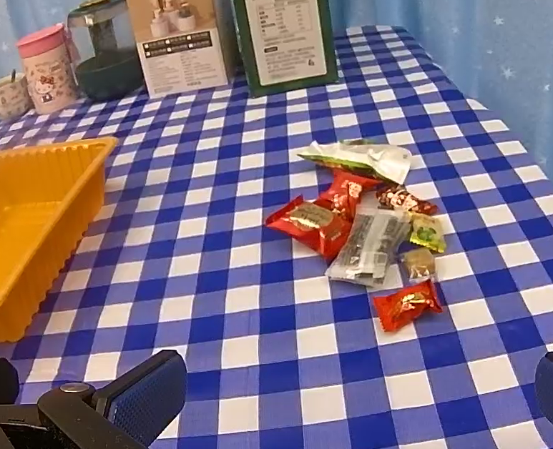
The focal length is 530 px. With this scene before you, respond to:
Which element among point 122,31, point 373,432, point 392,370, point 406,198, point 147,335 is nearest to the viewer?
point 373,432

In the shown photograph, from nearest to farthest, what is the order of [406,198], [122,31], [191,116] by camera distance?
[406,198] → [191,116] → [122,31]

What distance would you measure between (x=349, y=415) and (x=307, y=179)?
29.0cm

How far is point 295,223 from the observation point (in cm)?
45.6

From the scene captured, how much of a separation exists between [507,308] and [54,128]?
0.737 metres

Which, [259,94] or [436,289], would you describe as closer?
[436,289]

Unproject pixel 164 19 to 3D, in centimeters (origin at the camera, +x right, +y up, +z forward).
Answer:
(-17.8, 31.0, 76.8)

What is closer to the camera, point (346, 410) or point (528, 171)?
point (346, 410)

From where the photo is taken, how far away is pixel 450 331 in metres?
0.360

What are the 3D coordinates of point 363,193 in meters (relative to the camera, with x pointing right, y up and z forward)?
(0.081, 0.029, 0.498)

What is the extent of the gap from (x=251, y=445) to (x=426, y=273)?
188 millimetres

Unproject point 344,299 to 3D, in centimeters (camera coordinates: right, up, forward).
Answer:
(5.2, -5.8, 40.9)

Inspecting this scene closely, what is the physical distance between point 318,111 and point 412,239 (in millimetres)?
293

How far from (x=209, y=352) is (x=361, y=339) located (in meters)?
0.114

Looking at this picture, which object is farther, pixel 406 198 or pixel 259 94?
pixel 259 94

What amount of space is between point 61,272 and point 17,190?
0.183 m

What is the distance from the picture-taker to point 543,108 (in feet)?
3.282

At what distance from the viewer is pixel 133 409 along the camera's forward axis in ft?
0.332

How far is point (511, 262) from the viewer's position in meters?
0.402

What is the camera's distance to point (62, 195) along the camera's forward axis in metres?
0.615

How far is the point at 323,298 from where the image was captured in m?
0.414

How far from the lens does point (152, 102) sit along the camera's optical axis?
0.826 meters

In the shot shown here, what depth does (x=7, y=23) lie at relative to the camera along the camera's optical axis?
117.1 centimetres
